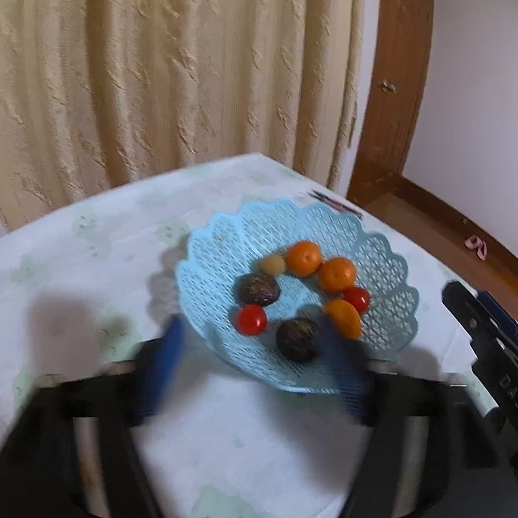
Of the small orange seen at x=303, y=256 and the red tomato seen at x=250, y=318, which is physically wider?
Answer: small orange
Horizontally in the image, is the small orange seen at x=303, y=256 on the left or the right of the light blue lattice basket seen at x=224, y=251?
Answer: right
